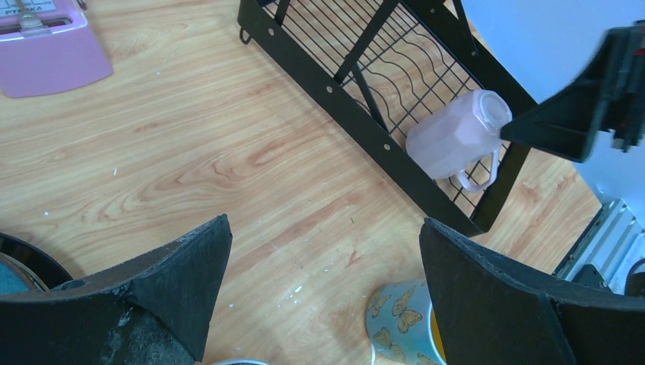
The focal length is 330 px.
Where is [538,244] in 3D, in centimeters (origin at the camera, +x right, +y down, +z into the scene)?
(33.2, 9.3, 51.7)

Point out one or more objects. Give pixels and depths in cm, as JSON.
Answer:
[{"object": "butterfly-print mug", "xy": [399, 319], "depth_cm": 30.4}]

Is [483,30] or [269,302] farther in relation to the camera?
[483,30]

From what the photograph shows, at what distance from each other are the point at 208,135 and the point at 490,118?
31.3cm

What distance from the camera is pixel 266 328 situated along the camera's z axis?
327mm

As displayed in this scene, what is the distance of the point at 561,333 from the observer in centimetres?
6.0

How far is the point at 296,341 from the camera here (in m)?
0.33

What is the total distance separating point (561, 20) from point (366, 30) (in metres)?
0.51

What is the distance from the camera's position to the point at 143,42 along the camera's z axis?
376 mm

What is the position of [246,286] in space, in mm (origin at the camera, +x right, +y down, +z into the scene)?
(-83, 102, 332)

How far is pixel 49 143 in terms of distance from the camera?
308mm

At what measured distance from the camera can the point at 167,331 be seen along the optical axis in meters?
0.09

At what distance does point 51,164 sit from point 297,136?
24.9cm

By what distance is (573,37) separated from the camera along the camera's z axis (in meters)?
0.60

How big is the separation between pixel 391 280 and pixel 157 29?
1.349ft

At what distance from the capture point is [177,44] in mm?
392

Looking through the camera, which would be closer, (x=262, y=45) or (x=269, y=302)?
(x=269, y=302)

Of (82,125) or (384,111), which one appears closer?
(82,125)
